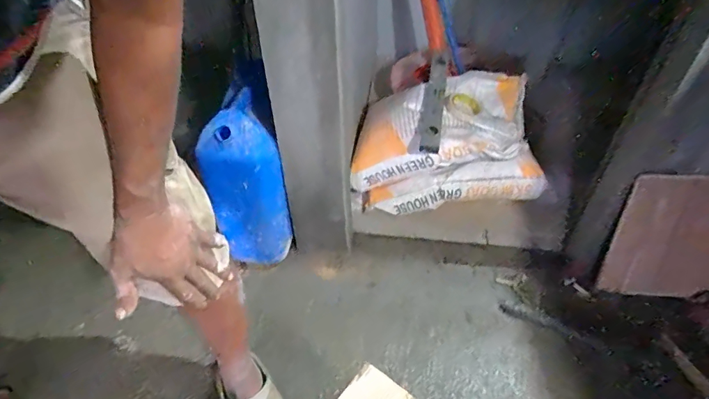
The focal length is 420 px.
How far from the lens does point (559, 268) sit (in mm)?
1144

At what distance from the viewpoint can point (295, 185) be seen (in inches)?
38.40

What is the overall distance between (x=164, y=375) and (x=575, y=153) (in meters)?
1.123

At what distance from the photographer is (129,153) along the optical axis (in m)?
0.426

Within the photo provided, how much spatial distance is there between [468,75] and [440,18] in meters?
0.274

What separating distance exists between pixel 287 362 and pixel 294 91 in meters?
0.607

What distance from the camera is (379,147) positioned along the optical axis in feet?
3.947

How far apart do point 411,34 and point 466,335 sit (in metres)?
1.203

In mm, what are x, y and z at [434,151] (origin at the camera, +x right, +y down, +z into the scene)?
(209, -124, 1084)

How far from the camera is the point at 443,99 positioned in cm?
117.4

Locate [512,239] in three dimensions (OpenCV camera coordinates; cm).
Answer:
(45.6, 11.6, 120.4)

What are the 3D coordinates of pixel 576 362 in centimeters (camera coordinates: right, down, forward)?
(49.7, 36.4, 93.3)

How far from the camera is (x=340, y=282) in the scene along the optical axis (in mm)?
1108

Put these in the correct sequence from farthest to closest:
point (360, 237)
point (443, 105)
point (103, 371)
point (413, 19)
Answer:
point (413, 19) > point (360, 237) > point (443, 105) > point (103, 371)

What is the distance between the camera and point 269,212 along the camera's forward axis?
3.340ft

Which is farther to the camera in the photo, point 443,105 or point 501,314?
point 443,105

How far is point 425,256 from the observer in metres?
1.192

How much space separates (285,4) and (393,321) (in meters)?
0.740

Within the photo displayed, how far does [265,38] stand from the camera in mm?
749

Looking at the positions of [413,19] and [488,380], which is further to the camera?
[413,19]

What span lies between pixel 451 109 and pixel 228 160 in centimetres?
67.8

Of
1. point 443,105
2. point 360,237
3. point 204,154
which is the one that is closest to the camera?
point 204,154
